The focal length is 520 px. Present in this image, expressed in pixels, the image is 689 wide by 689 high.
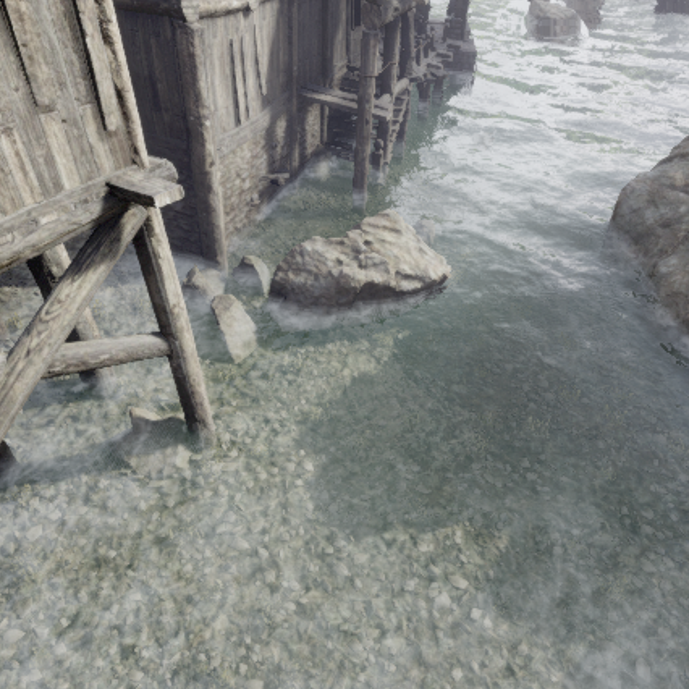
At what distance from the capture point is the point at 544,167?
20.6 m

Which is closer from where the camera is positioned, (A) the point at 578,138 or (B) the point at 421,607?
(B) the point at 421,607

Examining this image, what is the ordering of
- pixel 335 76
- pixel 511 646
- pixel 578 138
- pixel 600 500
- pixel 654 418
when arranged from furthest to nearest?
pixel 578 138 → pixel 335 76 → pixel 654 418 → pixel 600 500 → pixel 511 646

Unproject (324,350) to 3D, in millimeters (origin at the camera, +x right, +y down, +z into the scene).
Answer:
(-443, 188, 11110)

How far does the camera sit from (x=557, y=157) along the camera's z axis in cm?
2149

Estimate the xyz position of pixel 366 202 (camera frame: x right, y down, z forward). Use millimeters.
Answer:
(652, -4246, 16745)

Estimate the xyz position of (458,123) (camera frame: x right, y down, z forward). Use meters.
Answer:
(4.84, -9.23, 23.67)

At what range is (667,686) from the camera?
246 inches

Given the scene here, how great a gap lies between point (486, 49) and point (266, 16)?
2747cm

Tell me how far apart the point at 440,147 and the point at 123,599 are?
1936 centimetres

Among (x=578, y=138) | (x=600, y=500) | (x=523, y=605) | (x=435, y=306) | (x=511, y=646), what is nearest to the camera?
(x=511, y=646)

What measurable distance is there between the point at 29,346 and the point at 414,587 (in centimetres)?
578

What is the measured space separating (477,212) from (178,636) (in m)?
14.8

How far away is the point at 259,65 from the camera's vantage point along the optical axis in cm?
1288

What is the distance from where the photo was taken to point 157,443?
8385mm

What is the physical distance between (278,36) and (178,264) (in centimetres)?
616

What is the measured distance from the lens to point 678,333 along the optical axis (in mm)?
11663

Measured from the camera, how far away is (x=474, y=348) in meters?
11.7

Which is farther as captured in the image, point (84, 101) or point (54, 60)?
point (84, 101)

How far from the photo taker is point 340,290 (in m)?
10.9

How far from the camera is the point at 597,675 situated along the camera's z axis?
6.32 metres

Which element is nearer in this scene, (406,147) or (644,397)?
(644,397)

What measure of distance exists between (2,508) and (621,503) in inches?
387
